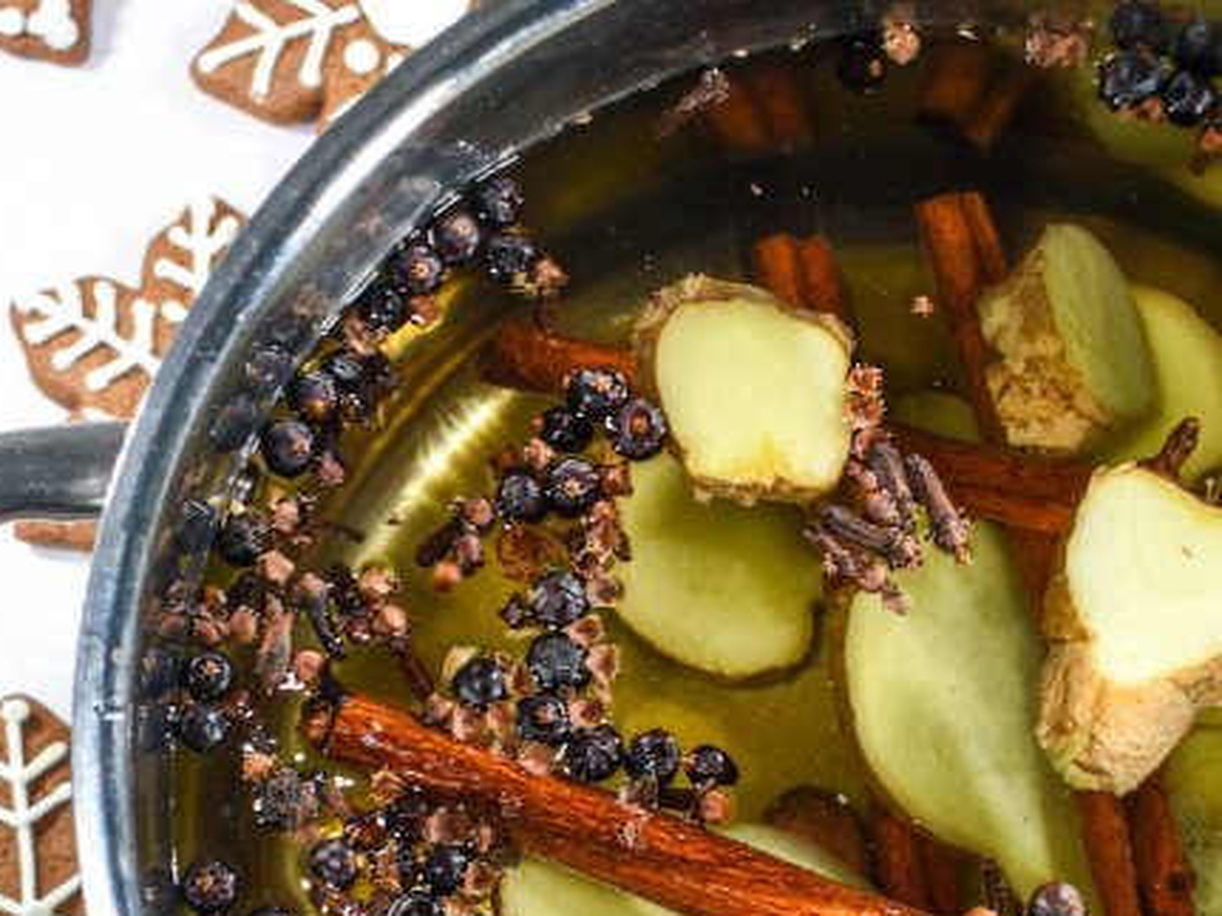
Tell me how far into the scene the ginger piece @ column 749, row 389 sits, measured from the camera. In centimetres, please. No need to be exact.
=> 37
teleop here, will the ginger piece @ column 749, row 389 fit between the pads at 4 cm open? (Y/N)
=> Y
